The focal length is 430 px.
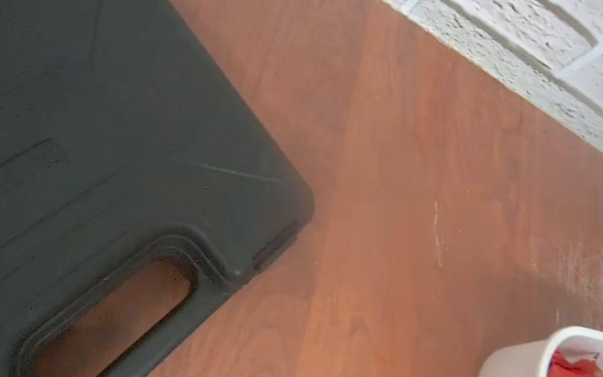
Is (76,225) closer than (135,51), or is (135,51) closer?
(76,225)

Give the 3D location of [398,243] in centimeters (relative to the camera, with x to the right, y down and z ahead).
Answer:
(7.5, 4.3, 33.6)

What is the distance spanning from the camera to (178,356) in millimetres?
236

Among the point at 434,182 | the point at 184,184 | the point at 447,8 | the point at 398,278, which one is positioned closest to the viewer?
the point at 184,184

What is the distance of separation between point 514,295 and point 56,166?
14.25 inches

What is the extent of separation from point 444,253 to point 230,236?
214mm

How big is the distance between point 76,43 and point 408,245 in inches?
10.11

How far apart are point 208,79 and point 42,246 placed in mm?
114

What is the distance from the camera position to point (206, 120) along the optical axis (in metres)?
0.223

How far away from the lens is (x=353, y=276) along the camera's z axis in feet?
1.008

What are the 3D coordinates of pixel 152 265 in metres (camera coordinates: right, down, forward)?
(-0.089, 0.044, 0.248)

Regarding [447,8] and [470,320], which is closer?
[470,320]

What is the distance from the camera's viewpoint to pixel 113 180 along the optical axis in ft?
0.628

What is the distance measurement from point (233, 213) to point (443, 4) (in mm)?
335

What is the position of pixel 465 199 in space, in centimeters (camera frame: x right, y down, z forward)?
(14.5, 1.2, 38.7)

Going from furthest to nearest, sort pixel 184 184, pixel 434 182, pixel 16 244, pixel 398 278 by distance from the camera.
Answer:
1. pixel 434 182
2. pixel 398 278
3. pixel 184 184
4. pixel 16 244

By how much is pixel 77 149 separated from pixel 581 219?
0.471 m

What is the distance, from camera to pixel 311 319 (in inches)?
11.08

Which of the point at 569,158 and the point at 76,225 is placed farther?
the point at 569,158

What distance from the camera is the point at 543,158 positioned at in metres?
0.457

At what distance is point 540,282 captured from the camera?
15.49 inches

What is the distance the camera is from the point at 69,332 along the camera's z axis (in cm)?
21.5

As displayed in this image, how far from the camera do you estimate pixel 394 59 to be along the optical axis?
1.336 feet
